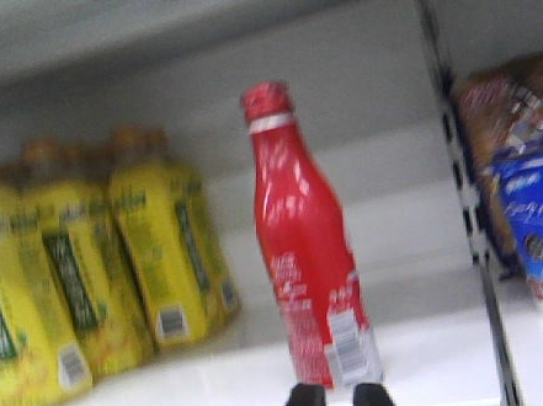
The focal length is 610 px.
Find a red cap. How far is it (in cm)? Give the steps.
Location: (267, 99)
Opposite edges: (243, 105), (287, 94)
Size in pixels = sqrt((287 - 243)^2 + (105 - 94)^2) = 45 px
Actual size: about 2.5 cm
Distance from the camera = focal length * actual size / size in pixels = 610 * 2.5 / 45 = 33.9 cm
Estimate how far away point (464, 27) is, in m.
0.58
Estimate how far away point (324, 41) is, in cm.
60.5
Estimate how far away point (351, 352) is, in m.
0.34
